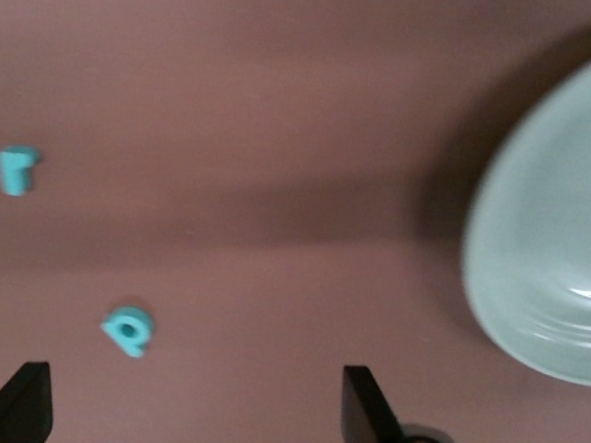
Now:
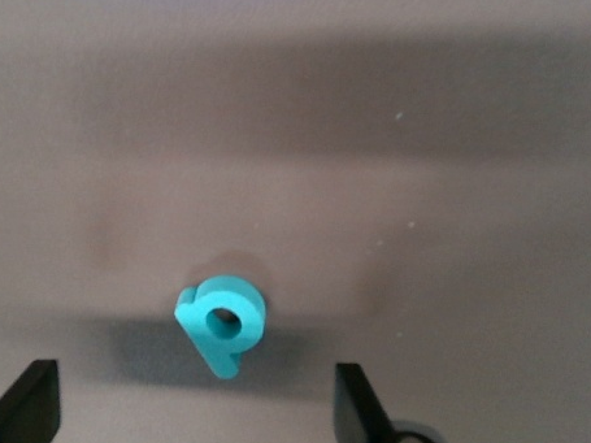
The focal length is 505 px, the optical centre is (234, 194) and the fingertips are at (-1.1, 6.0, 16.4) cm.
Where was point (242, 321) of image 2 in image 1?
[138, 330]
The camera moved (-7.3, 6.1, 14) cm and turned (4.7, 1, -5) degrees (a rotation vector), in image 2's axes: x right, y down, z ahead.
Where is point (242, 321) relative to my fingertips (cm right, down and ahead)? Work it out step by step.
Match in image 1: (138, 330)
Lens distortion: small
Corrected for the turn = (138, 330) rotated by (-4.7, -1, 5) degrees = (113, 366)
Disparity in x = 113 − 242 = -129 px
Pixels from centre = 113 − 234 = -121 px
Depth = (focal length × move right − pixels from centre × move ahead) ÷ disparity = (505 × (-7.3) − (-121) × 14) ÷ (-129) = (-3686.5 − (-1694)) ÷ (-129) = -1992.5 ÷ (-129) = 15.4 cm
Right of the camera = (x − centre x) × depth ÷ focal length = (242 − 234) × 15.4 ÷ 505 = 0.2 cm
Down from the camera = (y − centre y) × depth ÷ focal length = (321 − 194) × 15.4 ÷ 505 = 3.9 cm
Offset = (right, down, depth) − fingertips = (0.2, 3.9, 15.4) − (-1.1, 6.0, 16.4) = (1.3, -2.1, -1.0) cm
Between the fingers? no
